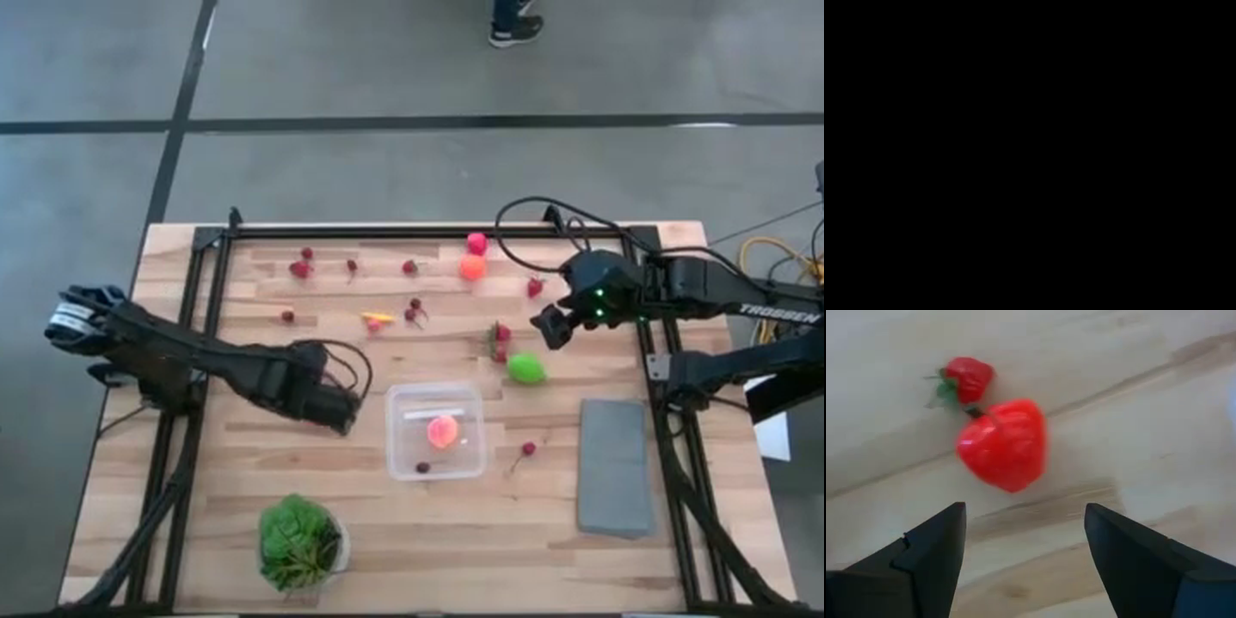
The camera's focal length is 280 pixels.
Please tell me the depth of the small strawberry located at (x=967, y=377) as seen from the camera. Reply in plain English.
Looking through the camera, the small strawberry located at (x=967, y=377) is about 182 mm away.
gripper cam: up or down to line up with the small strawberry located at (x=967, y=377)? Reply in plain English.
Seen from the hand camera, aiming at the small strawberry located at (x=967, y=377) calls for a shift up.
Relative to where the hand is now, is the small strawberry located at (x=967, y=377) left or right? Reply in plain English.
Horizontally, the small strawberry located at (x=967, y=377) is offset from the gripper to the left.
